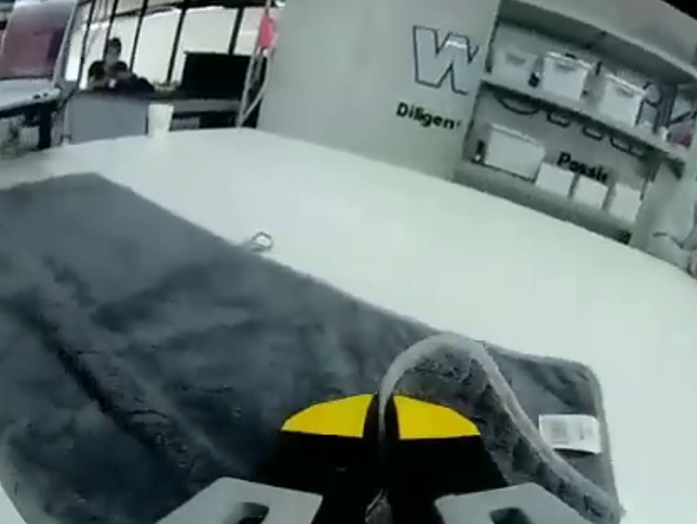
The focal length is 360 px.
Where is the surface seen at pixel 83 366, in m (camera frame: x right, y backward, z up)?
(-0.154, -0.158, -0.064)

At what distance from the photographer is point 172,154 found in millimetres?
669

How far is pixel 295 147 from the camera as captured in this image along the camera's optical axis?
3.285ft

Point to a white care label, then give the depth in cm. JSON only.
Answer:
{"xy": [569, 432], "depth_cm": 19.0}

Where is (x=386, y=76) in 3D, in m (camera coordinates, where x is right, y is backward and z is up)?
(0.281, -2.473, 1.425)

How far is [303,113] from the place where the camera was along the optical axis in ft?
9.031

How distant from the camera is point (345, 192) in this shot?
648 millimetres

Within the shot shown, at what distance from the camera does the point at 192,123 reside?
7.949 ft

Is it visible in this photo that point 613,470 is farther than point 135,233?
No

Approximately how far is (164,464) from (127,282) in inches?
6.70

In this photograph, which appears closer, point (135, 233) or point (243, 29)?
point (135, 233)

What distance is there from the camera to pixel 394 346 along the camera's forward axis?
0.258 metres

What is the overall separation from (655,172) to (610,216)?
2.319 ft

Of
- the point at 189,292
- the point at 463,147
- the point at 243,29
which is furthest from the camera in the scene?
the point at 243,29

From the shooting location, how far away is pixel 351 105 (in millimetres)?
2643

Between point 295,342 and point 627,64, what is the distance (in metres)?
2.922

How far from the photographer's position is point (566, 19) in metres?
1.459

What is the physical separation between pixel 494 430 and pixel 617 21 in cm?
305.3
